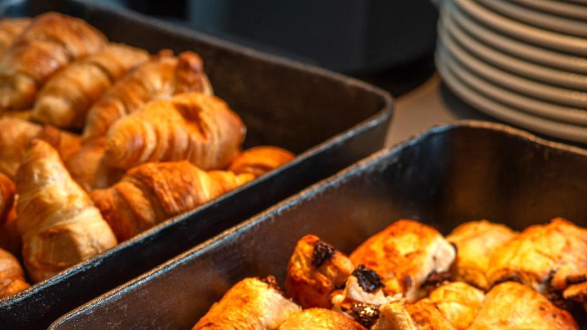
distance from the puff pastry roll at (176, 132) to the golden brown croissant at (160, 195) is roughly 76 mm
The puff pastry roll at (176, 132) sits 990 mm from the camera.
From the lens, the golden brown croissant at (160, 195) is about 926 mm away.
Measured in 3D, the distance from the spot at pixel (522, 54) to the spot at pixel (226, 72) is 192 mm.
Judging by eye, the spot at pixel (110, 99) is 1045 mm from the camera.
The real-world distance between the spot at pixel (245, 165) and the spot at pixel (110, 99) is approximately 94 mm.
